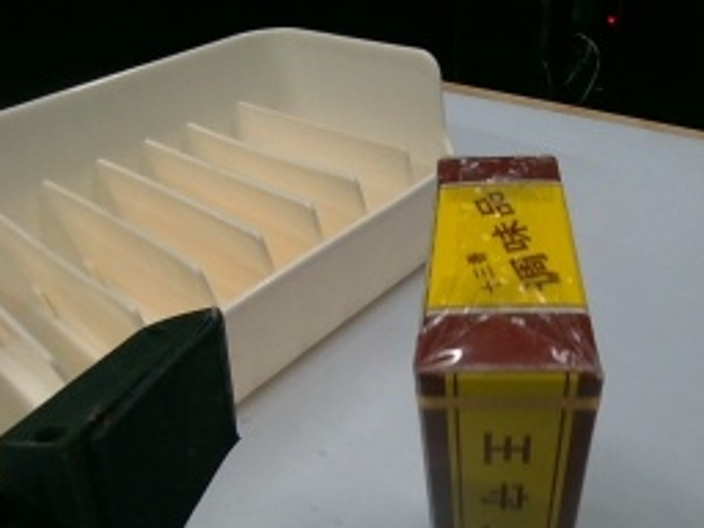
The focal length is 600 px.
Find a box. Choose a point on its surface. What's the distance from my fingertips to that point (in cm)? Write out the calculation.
Where the fingertips would meet: at (489, 348), depth ≈ 11.2 cm
Box: at (507, 383), depth ≈ 6.1 cm
Ahead = object depth - fingertip depth = 6.1 - 11.2 = -5.1 cm
Right of the fingertips ≈ -0.2 cm
Down from the fingertips ≈ 0.1 cm
Distance = √(ahead² + right² + down²) = √((-5.1)² + (-0.2)² + 0.1²) = 5.1 cm
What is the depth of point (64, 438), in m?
0.059
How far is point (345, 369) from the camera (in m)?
0.243
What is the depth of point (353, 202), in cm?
25.0
